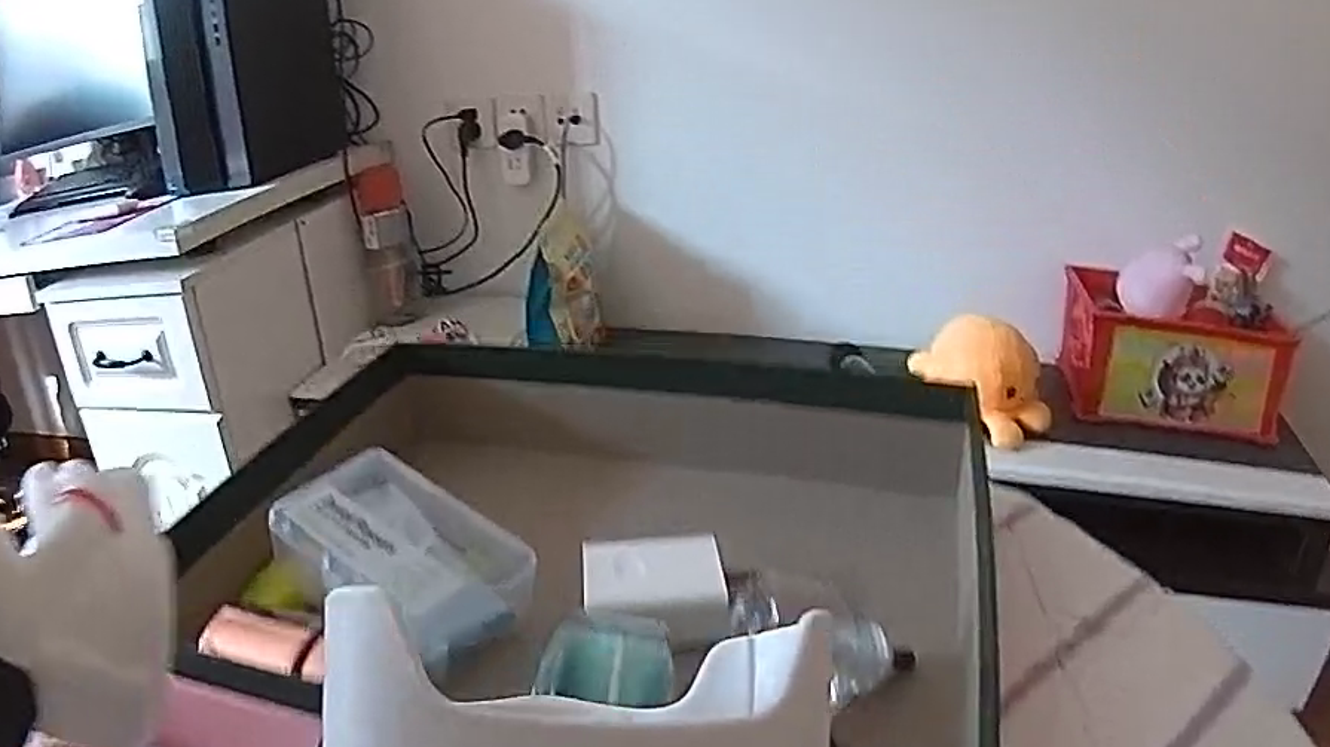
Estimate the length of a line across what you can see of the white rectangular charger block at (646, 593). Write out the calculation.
Actual size: about 5.0 cm
Opposite edges: (582, 597), (726, 589)
Apparent size = sqrt((726 - 582)^2 + (597 - 589)^2) = 144 px
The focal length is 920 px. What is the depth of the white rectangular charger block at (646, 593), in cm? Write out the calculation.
Depth = focal length * actual size / apparent size = 920 * 5.0 / 144 = 31.9 cm
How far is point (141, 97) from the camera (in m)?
1.38
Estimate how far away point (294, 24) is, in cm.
122.6
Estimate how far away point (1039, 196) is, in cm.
118.0
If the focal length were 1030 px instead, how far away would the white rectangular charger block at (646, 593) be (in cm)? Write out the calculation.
Depth = focal length * actual size / apparent size = 1030 * 5.0 / 144 = 35.8 cm
